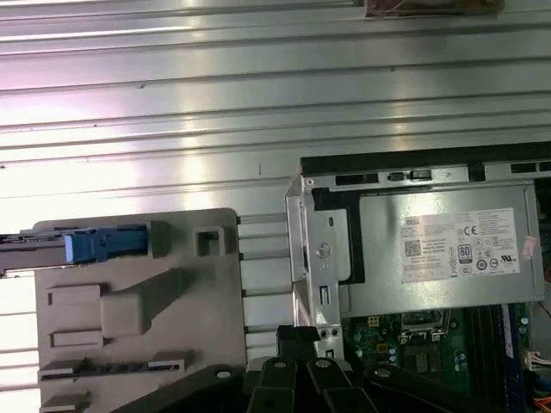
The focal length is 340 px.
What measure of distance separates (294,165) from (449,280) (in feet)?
0.673

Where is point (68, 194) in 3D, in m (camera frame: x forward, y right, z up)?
(0.372, -0.226, 0.018)

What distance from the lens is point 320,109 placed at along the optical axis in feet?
1.247

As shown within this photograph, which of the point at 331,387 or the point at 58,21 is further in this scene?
the point at 58,21

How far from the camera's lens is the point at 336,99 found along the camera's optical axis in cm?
38.1

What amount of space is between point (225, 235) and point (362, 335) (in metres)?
0.177

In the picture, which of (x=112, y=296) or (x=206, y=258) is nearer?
(x=112, y=296)

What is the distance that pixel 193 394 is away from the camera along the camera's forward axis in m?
0.096

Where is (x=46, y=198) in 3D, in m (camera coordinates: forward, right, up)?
(0.372, -0.250, 0.014)

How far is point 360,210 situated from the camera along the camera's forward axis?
0.718ft

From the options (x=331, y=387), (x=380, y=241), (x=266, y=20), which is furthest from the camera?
(x=266, y=20)

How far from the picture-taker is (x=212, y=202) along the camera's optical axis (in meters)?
0.374

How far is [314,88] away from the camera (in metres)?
0.381

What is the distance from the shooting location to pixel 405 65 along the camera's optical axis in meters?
0.384

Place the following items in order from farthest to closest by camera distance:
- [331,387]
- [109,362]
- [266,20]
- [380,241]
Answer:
[266,20] > [109,362] > [380,241] > [331,387]

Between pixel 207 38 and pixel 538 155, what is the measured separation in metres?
0.334

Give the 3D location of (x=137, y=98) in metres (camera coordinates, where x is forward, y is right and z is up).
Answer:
(0.377, -0.152, 0.126)

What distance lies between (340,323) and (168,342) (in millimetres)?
229

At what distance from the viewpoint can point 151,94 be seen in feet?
1.238

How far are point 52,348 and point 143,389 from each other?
10.3 cm

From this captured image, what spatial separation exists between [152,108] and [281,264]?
22.3 cm

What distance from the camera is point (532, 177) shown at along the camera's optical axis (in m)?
0.214
